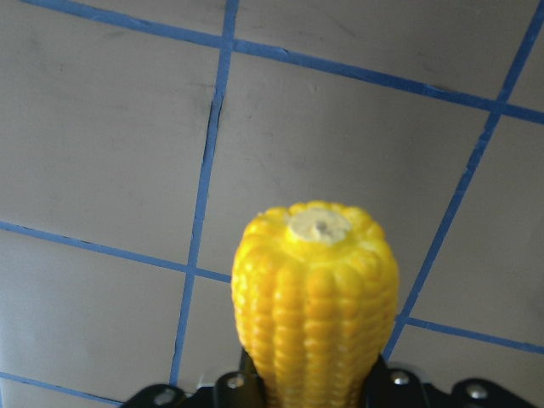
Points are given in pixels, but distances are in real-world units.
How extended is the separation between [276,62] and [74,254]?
0.304 m

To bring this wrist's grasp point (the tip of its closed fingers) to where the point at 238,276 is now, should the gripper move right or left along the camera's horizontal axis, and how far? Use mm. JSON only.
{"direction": "left", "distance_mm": 22}

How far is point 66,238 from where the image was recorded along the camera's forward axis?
0.430 m

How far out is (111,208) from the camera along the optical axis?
0.410 meters

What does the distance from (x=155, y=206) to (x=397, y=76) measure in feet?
0.860

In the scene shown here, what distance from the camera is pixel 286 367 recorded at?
0.107 m

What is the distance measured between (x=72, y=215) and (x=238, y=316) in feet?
1.221

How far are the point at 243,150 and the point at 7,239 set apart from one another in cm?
29.1

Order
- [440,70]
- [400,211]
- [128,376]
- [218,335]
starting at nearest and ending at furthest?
[440,70], [400,211], [218,335], [128,376]

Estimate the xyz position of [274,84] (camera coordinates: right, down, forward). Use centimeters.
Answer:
(-0.1, -10.4, 34.5)

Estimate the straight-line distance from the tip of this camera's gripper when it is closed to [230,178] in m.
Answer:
0.245

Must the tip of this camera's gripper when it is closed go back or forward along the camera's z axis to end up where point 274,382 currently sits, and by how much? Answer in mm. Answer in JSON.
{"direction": "back", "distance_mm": 46}

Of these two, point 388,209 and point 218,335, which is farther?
point 218,335

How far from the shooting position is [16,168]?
401 millimetres

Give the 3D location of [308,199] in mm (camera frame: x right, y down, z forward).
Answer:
(33, -4, 386)

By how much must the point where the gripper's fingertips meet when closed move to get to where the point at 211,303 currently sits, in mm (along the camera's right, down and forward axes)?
(-85, 56, 288)

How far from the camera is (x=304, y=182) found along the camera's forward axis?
14.94 inches

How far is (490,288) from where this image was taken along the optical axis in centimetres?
40.9

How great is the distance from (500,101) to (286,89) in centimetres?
18.3

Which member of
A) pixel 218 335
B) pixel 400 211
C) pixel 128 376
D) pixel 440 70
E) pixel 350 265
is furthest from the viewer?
pixel 128 376

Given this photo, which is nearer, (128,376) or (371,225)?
(371,225)

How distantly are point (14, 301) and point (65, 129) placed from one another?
24.0 centimetres

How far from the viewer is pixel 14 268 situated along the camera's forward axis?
17.82 inches

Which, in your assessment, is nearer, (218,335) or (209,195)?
(209,195)

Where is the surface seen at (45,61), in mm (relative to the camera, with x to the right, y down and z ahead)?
(-208, -128, 354)

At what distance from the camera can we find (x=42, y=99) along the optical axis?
368 millimetres

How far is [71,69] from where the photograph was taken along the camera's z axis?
0.355 metres
